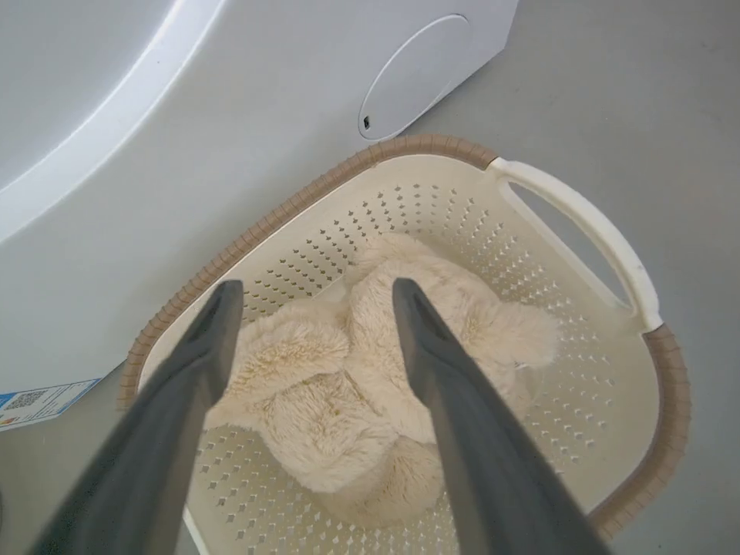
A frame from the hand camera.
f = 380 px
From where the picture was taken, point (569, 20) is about 38.5 cm away.
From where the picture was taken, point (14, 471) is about 40.9 cm away.
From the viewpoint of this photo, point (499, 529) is 5.4 cm away.
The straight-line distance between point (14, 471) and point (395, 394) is 51.3 cm.
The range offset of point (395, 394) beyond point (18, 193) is 8.8 cm.
